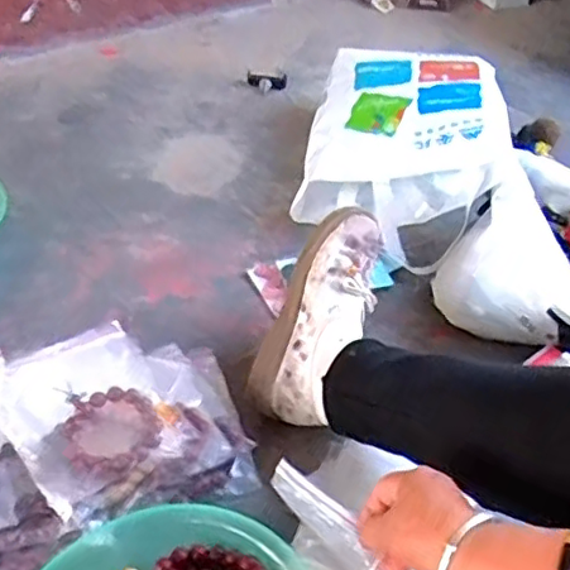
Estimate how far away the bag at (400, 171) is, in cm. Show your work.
Opposite edges: (304, 158), (510, 157)
Actual size ≈ 30.4 cm
Size in the image = √((510 − 304)² + (158 − 157)²) = 206 px
Focal length ≈ 720 px
Depth = focal length × actual size / size in the image = 720 × 30.4 / 206 = 106.3 cm
